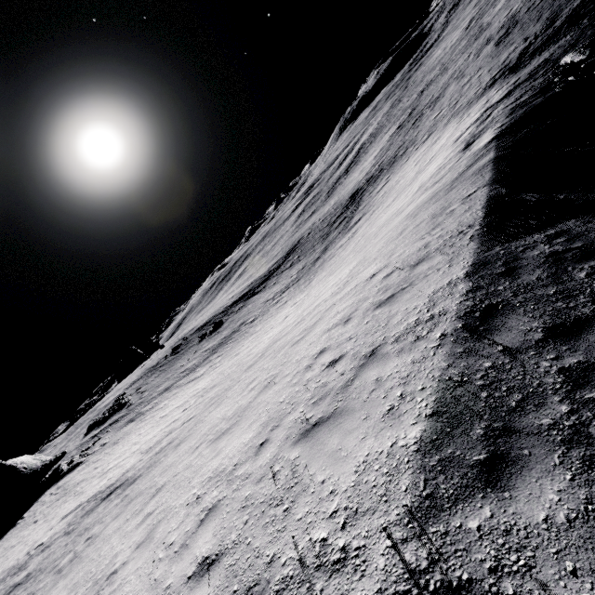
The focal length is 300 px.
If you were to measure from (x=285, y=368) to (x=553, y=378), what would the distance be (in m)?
6.60

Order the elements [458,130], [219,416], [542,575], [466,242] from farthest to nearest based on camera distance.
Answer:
1. [458,130]
2. [219,416]
3. [466,242]
4. [542,575]

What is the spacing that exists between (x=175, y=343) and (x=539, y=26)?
5960 cm

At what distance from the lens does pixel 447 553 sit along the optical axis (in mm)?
2570

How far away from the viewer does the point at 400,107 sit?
62.9m

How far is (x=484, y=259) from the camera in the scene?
6.59 meters

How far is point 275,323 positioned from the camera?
22.2 m

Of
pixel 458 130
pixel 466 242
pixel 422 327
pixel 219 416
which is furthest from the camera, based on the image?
pixel 458 130

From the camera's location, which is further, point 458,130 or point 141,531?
point 458,130

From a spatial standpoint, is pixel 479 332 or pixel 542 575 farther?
pixel 479 332

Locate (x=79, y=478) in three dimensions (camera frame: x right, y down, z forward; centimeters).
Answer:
(-1454, 1206, 1984)

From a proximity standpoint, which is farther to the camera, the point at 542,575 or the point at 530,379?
the point at 530,379

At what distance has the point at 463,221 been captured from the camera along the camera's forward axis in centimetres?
922

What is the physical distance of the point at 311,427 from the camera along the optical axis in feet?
17.5

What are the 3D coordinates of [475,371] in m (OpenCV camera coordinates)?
(2.47, 1.03, 4.13)

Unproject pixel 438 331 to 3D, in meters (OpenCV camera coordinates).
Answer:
(2.48, 0.60, 5.24)

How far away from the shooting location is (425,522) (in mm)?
2859

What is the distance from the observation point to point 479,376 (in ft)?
13.3

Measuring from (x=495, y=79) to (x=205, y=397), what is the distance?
36938 millimetres

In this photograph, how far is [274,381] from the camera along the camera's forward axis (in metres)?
8.80

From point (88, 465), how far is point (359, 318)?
24.2 meters

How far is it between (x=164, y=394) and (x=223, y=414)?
834 inches

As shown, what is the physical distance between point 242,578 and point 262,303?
113 ft
